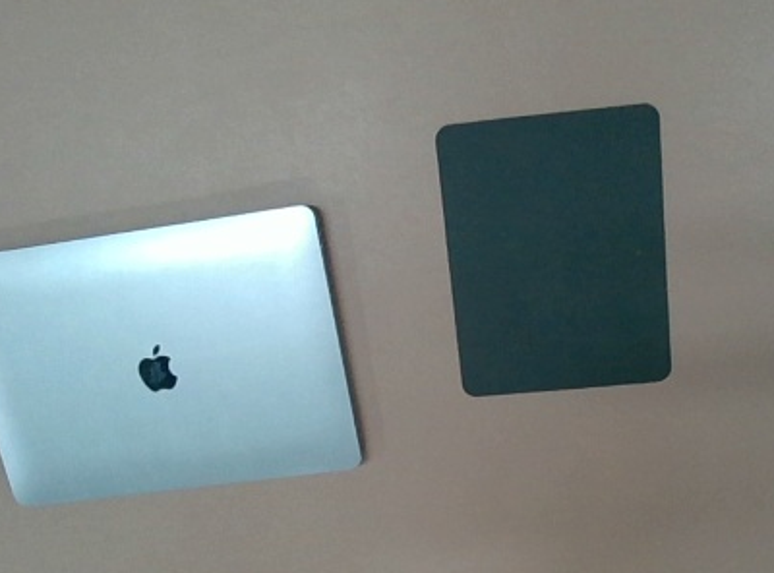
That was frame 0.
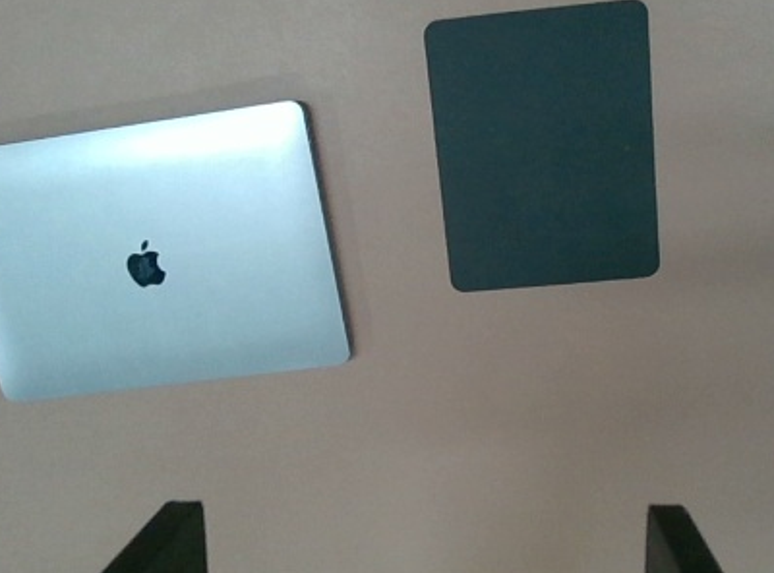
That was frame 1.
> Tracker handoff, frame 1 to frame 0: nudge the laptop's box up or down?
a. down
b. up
a
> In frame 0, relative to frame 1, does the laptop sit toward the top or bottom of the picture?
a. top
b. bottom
b
